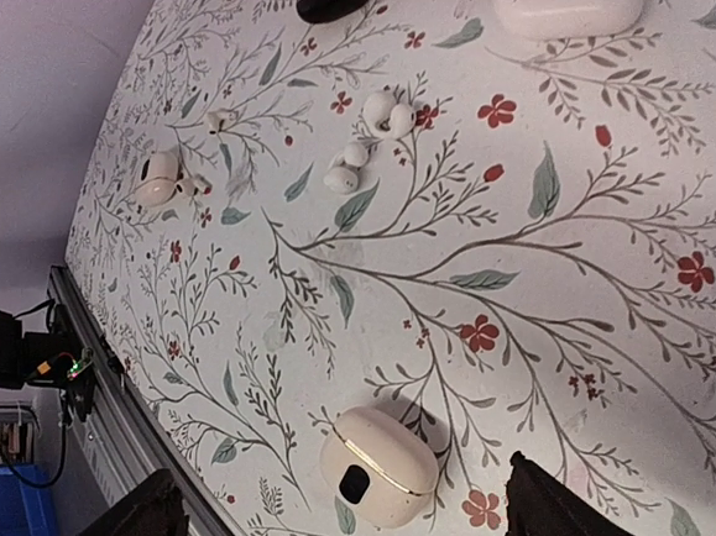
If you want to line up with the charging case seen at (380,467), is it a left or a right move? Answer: right
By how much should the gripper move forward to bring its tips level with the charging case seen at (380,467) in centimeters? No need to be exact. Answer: roughly 5 cm
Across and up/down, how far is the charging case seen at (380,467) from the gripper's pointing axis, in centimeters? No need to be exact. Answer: right: 2 cm, down: 5 cm
